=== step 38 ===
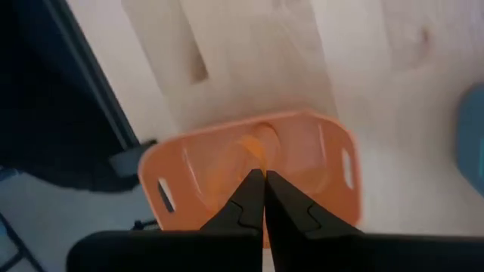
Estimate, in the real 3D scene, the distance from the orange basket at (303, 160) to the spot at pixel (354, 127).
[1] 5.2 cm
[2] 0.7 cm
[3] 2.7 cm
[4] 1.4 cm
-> [1]
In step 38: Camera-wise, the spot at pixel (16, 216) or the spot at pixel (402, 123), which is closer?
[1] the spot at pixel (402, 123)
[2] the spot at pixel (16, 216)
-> [1]
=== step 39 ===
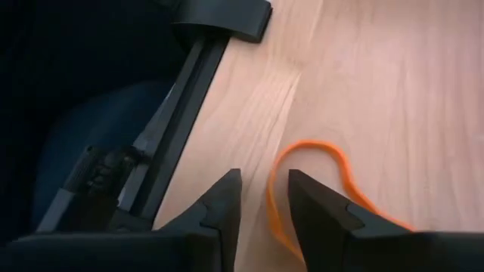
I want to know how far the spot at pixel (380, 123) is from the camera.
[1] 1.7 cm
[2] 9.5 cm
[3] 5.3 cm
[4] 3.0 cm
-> [2]
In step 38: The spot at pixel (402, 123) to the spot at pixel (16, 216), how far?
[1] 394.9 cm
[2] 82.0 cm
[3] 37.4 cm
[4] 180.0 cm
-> [4]
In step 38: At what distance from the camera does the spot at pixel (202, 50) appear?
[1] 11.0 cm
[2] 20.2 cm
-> [2]
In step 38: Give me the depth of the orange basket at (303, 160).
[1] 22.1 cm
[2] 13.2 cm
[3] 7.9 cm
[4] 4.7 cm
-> [1]
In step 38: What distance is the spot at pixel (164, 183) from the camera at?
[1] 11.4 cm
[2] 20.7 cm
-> [2]
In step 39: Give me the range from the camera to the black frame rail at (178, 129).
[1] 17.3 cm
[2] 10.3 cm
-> [2]
